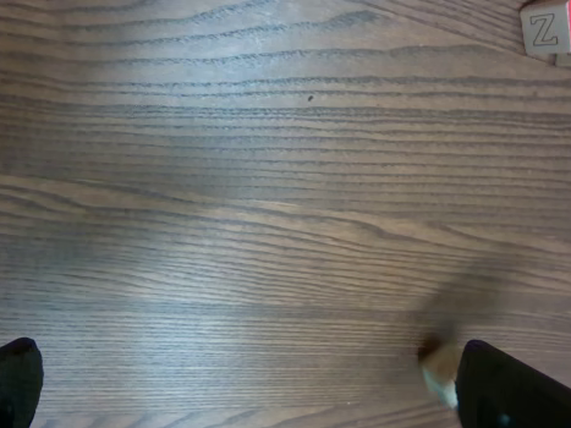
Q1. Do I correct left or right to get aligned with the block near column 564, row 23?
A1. Confirmed: right.

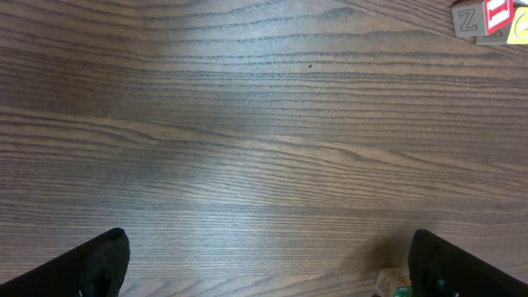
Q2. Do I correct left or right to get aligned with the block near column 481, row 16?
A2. Confirmed: right.

